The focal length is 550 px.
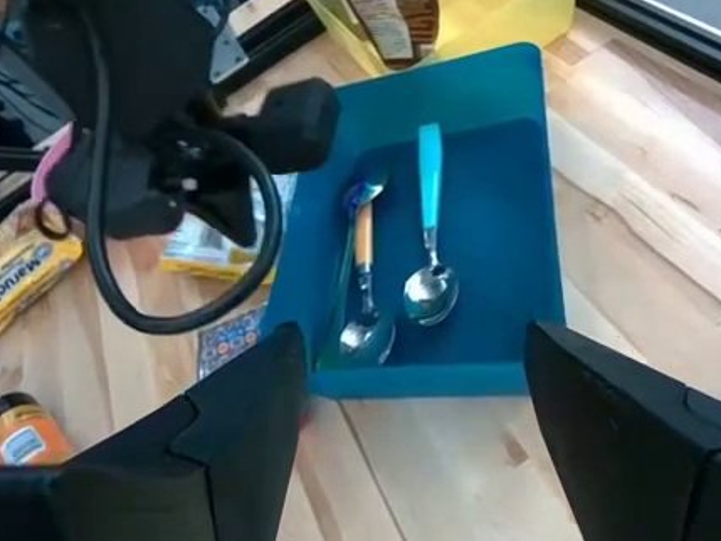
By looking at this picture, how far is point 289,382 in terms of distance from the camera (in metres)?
0.090

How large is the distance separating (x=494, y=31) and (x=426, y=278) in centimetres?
22.5

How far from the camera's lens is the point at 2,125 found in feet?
5.593

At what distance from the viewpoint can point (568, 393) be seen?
0.308 feet

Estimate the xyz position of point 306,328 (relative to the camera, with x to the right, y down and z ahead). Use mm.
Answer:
(-37, 40, 383)

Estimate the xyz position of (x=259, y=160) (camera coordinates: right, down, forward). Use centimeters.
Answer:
(-5.1, -5.6, 28.0)

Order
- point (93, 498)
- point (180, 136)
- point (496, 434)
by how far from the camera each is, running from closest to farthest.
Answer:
point (93, 498), point (180, 136), point (496, 434)

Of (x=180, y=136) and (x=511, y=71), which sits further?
(x=511, y=71)

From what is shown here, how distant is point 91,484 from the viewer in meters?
0.040

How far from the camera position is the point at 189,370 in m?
0.448

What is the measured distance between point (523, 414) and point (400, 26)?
0.325 metres

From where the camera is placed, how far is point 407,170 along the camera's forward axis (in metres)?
0.462

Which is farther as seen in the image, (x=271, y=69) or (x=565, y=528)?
(x=271, y=69)

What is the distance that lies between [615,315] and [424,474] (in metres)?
0.152

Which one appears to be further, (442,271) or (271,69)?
(271,69)

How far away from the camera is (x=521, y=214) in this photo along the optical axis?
396 millimetres

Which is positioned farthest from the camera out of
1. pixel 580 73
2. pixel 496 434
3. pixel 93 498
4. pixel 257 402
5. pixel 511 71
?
pixel 580 73

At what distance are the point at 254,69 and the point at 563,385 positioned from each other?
621 millimetres

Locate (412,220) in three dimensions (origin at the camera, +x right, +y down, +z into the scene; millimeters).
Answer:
(41, -39, 431)

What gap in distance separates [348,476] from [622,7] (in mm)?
435

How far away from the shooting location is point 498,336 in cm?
35.2

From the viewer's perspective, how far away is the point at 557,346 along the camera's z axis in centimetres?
9.7

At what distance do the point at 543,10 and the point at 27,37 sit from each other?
15.71 inches
